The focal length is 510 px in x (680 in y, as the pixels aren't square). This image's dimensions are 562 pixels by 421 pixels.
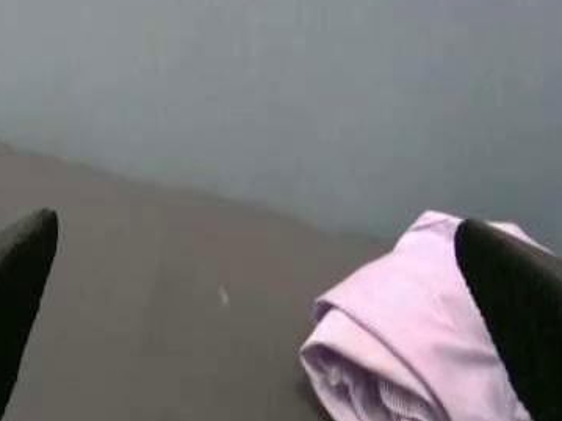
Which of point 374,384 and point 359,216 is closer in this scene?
point 374,384

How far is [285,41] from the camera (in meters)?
0.738

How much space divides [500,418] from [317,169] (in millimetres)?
441

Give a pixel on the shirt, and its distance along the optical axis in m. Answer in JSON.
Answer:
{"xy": [423, 357], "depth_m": 0.388}

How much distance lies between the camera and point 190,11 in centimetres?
72.4

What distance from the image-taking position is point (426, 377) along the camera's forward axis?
0.380 m

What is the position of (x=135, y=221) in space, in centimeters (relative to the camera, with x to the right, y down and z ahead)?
(-17.6, 1.0, 59.3)

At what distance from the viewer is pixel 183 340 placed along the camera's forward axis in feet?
1.427

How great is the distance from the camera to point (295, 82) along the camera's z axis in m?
0.751

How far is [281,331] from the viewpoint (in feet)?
1.602

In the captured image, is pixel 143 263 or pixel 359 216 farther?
pixel 359 216

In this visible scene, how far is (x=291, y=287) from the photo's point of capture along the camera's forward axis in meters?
0.566

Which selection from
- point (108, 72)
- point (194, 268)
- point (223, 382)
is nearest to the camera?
point (223, 382)

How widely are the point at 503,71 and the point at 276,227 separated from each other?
35.9 centimetres

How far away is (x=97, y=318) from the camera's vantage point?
423mm

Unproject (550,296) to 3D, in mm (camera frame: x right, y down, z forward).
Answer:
(51, 13, 104)

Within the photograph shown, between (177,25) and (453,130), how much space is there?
415 millimetres

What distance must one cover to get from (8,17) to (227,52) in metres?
0.329
